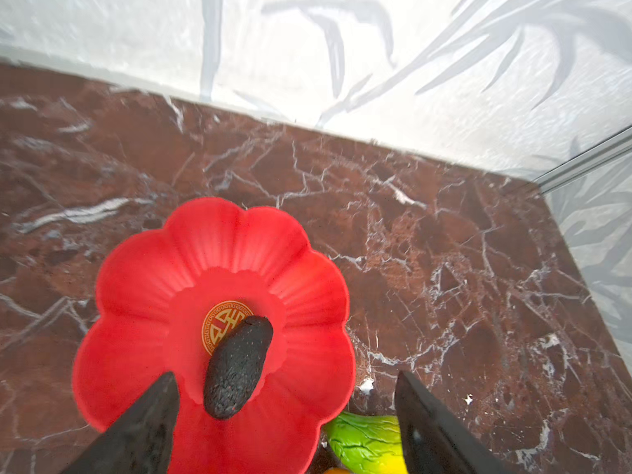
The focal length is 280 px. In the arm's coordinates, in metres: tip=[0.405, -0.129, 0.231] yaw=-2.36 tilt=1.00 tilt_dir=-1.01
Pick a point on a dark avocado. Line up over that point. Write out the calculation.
Dark avocado: at (236, 361)
Where the gripper would land: (217, 391)
Gap right in the picture ≈ 0.014 m
Gap up in the picture ≈ 0.021 m
Picture right, in the arm's axes = (cos(yaw), sin(yaw)) = (cos(-2.36), sin(-2.36)) = (-0.710, -0.704)
Picture up, in the arm's axes = (-sin(yaw), cos(yaw)) = (0.704, -0.710)
Move = gap right × picture right + gap up × picture up = 0.014 × (-0.710, -0.704) + 0.021 × (0.704, -0.710) = (0.005, -0.025) m
New position = tip + move = (0.405, -0.129) + (0.005, -0.025) = (0.410, -0.154) m
Length of the move = √(0.005² + (-0.025)²) = 0.025 m
Lined up before moving (within 0.02 m)? 0.025 ≥ 0.02, so no
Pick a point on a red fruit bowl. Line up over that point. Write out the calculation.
Red fruit bowl: at (223, 253)
Where the gripper would land: (217, 391)
Gap right in the picture ≈ -0.004 m
Gap up in the picture ≈ 0.132 m
Picture right, in the arm's axes = (cos(yaw), sin(yaw)) = (cos(-2.36), sin(-2.36)) = (-0.710, -0.704)
Picture up, in the arm's axes = (-sin(yaw), cos(yaw)) = (0.704, -0.710)
Move = gap right × picture right + gap up × picture up = -0.004 × (-0.710, -0.704) + 0.132 × (0.704, -0.710) = (0.096, -0.091) m
New position = tip + move = (0.405, -0.129) + (0.096, -0.091) = (0.501, -0.220) m
Length of the move = √(0.096² + (-0.091)²) = 0.132 m
Lined up before moving (within 0.02 m)? 0.132 ≥ 0.02, so no
